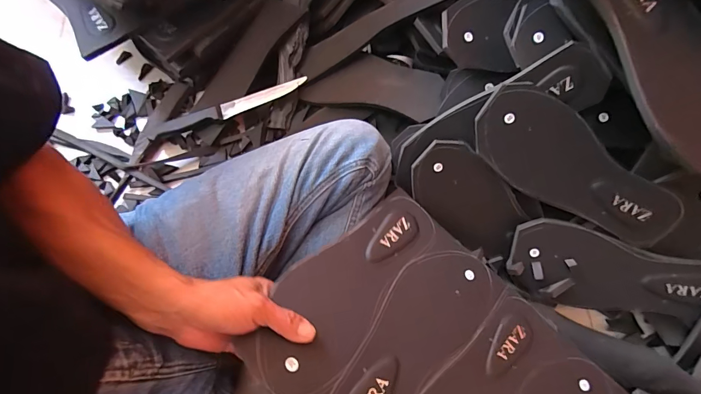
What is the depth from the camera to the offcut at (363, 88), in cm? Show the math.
Edge pixels: (300, 89), (436, 114)
True size across the view ~ 21.1 cm
Size in pixels = sqrt((436 - 300)**2 + (114 - 89)**2) = 138 px
Focal length ~ 360 px
Depth = focal length * true size / size in pixels = 360 * 21.1 / 138 = 55.0 cm
